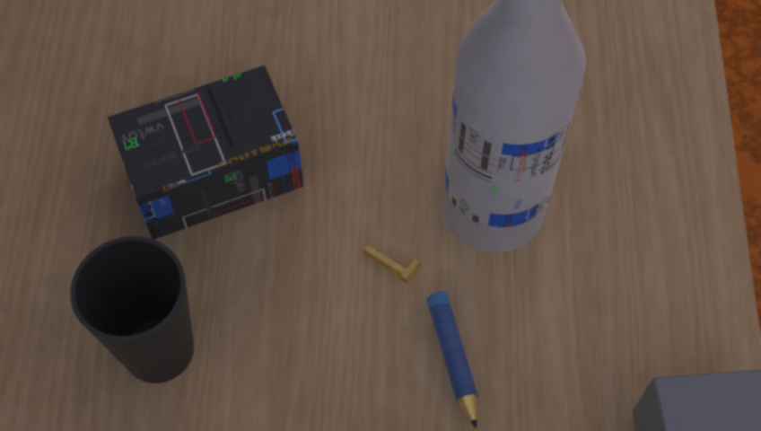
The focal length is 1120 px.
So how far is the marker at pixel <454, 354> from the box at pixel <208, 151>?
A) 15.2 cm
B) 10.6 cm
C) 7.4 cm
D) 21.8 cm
D)
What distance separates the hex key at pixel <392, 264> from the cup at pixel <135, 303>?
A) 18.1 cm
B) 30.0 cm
A)
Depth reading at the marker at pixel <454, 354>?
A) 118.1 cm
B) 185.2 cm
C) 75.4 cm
C)
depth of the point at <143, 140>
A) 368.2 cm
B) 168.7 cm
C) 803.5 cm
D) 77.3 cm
D)
